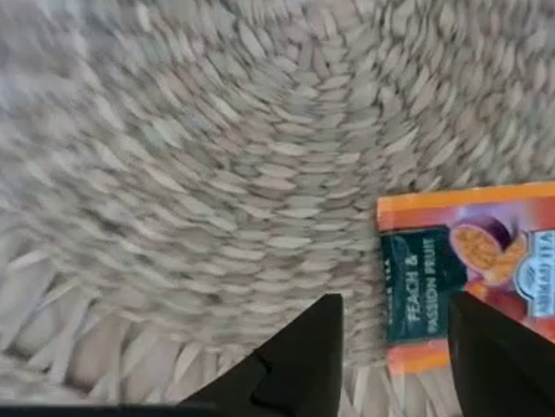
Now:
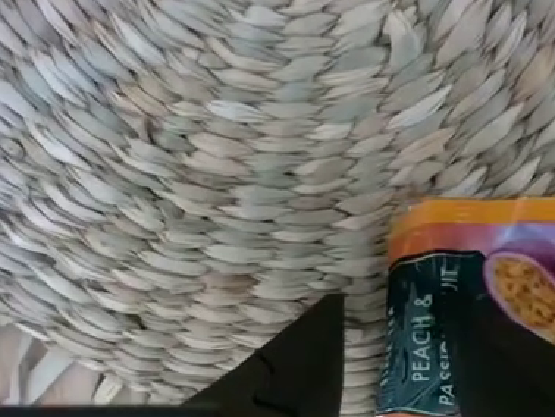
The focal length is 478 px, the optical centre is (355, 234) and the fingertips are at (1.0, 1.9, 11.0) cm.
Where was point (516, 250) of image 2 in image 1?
[468, 222]
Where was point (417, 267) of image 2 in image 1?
[407, 239]
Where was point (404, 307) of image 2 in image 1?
[398, 266]
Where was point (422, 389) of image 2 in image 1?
[415, 326]
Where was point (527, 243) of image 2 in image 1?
[474, 217]
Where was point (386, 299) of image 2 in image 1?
[385, 263]
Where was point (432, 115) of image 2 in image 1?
[408, 145]
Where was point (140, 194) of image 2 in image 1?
[221, 206]
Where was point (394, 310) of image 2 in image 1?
[391, 269]
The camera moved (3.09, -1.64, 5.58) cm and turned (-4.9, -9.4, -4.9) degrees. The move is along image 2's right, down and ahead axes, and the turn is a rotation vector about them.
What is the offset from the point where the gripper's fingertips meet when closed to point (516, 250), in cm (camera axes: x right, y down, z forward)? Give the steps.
Match in image 1: (468, 222)
Lens distortion: small
Corrected for the turn = (468, 222) rotated by (4.9, 9.4, 4.9) degrees = (558, 193)
Shift in y = 193 - 250 = -57 px
Pixels from centre = 193 - 234 = -41 px
Depth = (focal length * move down - pixels from centre * move ahead) / shift = (478 * (-1.64) - (-41) * 5.58) / (-57) = (-783.92 - (-228.78)) / (-57) = -555.14 / (-57) = 9.7 cm
Right of the camera = (x - centre x) * depth / focal length = (516 - 355) * 9.7 / 478 = 3.3 cm
Down from the camera = (y - centre y) * depth / focal length = (250 - 234) * 9.7 / 478 = 0.3 cm
From the fingertips = (right, down, depth) - fingertips = (3.3, 0.3, 9.7) - (1.0, 1.9, 11.0) = (2.3, -1.6, -1.3) cm
Between the fingers? no
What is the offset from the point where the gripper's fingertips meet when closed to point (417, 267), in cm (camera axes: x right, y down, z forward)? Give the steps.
Match in image 1: (407, 239)
Lens distortion: small
Corrected for the turn = (407, 239) rotated by (4.9, 9.4, 4.9) degrees = (490, 206)
Shift in x = 490 - 417 = 73 px
Pixels from centre = 490 - 355 = 135 px
Depth = (focal length * move right - pixels from centre * move ahead) / shift = (478 * 3.09 - 135 * 5.58) / 73 = (1477.02 - 753.3) / 73 = 723.72 / 73 = 9.9 cm
Right of the camera = (x - centre x) * depth / focal length = (417 - 355) * 9.9 / 478 = 1.3 cm
Down from the camera = (y - centre y) * depth / focal length = (267 - 234) * 9.9 / 478 = 0.7 cm
From the fingertips = (right, down, depth) - fingertips = (1.3, 0.7, 9.9) - (1.0, 1.9, 11.0) = (0.3, -1.2, -1.1) cm
Between the fingers? maybe
